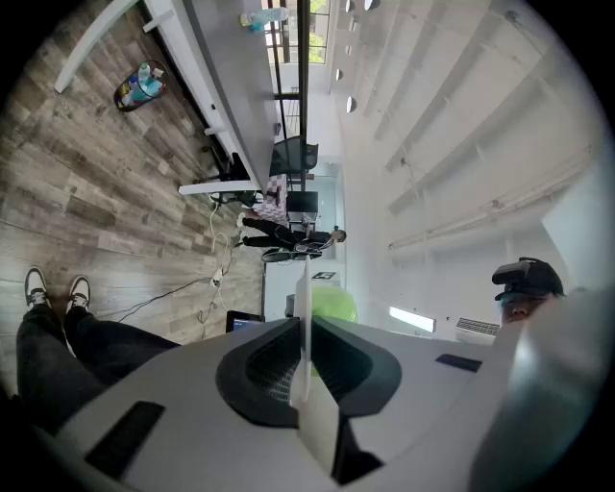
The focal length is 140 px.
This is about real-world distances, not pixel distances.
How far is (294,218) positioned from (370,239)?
2618 mm

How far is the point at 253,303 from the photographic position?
2445 millimetres

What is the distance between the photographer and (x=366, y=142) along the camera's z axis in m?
3.613

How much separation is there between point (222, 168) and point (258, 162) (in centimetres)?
81.4

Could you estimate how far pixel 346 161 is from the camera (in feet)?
12.256

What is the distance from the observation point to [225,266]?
1564 millimetres

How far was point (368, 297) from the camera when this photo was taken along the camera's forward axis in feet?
12.457

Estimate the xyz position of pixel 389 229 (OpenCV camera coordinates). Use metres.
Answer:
(2.207, -0.470, 3.479)

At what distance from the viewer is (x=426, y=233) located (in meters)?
2.228

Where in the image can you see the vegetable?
(333, 305)

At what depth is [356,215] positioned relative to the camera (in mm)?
3782

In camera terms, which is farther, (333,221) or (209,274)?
(333,221)

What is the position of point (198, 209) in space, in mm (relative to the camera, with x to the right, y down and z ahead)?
(-921, -321, 1067)

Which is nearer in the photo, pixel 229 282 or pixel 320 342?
pixel 320 342

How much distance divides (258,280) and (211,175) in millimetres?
2028

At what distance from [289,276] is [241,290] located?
1155 millimetres

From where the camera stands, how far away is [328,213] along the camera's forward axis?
14.213ft

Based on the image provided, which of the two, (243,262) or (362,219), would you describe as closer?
(243,262)
